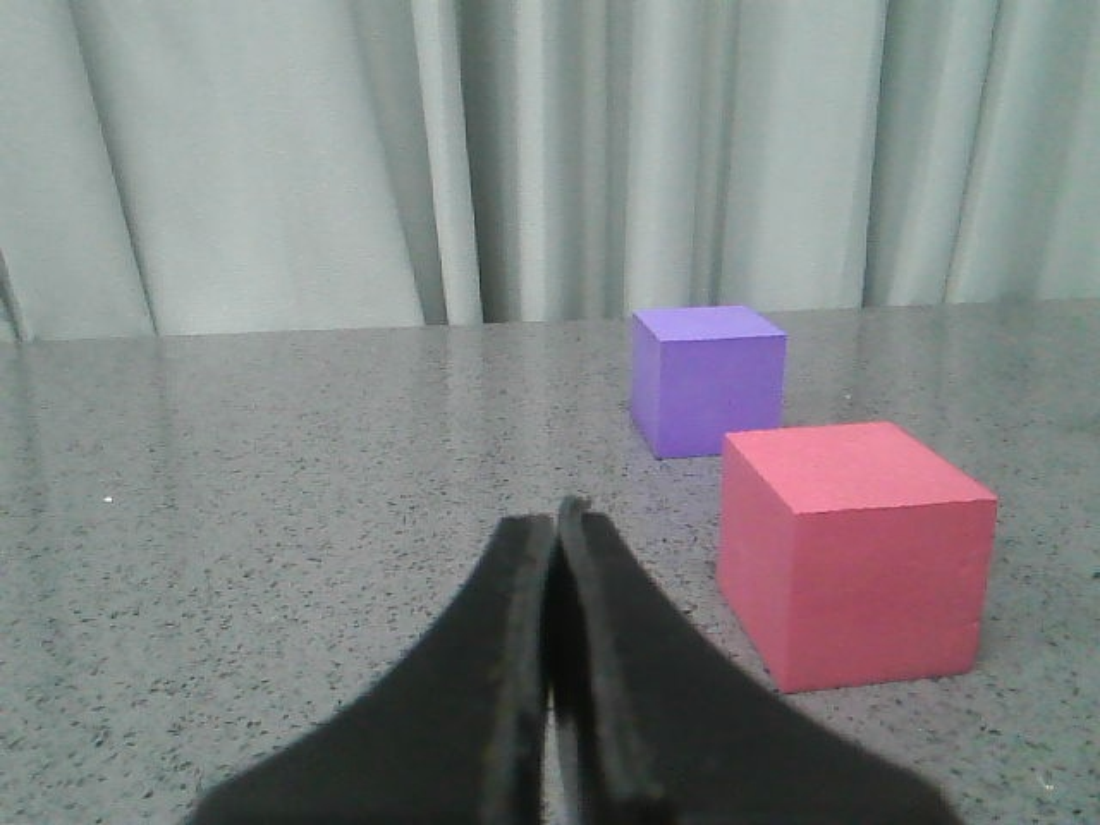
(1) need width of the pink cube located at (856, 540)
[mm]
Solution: Approximately 85 mm
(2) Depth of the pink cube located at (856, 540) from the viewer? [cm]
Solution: Approximately 23.4 cm
